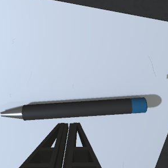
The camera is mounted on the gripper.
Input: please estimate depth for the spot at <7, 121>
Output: Maybe 21.2 centimeters.
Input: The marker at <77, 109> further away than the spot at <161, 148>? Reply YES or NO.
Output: NO
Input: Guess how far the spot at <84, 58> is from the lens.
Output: 18.5 centimeters from the camera.
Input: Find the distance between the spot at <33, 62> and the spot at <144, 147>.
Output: I get 14.5 centimeters.
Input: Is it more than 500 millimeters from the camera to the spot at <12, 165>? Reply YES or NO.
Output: NO
